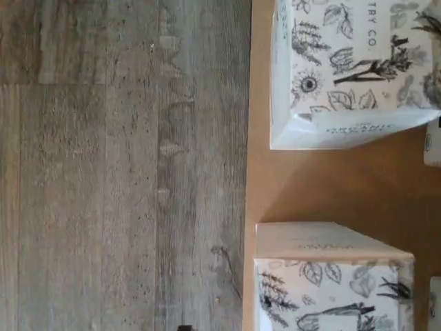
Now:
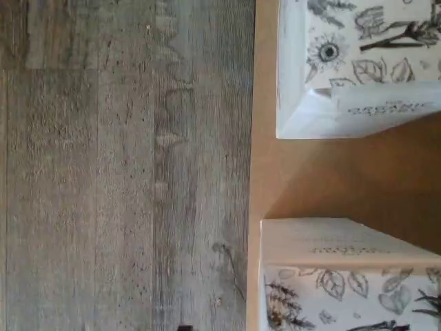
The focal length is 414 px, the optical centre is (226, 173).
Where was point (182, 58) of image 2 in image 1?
[184, 74]
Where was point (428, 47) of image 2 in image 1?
[389, 80]
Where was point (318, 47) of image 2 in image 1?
[300, 80]
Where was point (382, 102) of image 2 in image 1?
[354, 124]
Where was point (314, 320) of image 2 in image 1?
[298, 302]
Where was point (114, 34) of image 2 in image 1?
[121, 52]
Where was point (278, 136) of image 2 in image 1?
[271, 148]
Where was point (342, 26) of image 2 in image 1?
[320, 63]
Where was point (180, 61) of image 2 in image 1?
[181, 76]
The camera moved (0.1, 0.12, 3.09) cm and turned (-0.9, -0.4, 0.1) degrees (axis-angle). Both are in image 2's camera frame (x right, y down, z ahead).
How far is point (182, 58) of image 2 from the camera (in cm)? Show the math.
Same point in image 1: (184, 74)
Lens distortion: small
Corrected for the turn = (184, 74) rotated by (0.9, 0.4, -0.1) degrees = (187, 67)
Shift in y = 67 - 58 = 9 px, too small to triangulate
Depth ≈ 39.8 cm
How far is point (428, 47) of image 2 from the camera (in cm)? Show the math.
Same point in image 1: (389, 80)
Lens distortion: small
Corrected for the turn = (389, 80) rotated by (0.9, 0.4, -0.1) degrees = (393, 73)
Shift in x = 393 - 428 = -35 px
Pixels from centre = 393 - 226 = 167 px
Depth = (focal length × move right - pixels from centre × move ahead) / shift = (414 × 0.1 - 167 × 3.09) / (-35) = (41.4 - 516.03) / (-35) = -474.63 / (-35) = 13.6 cm
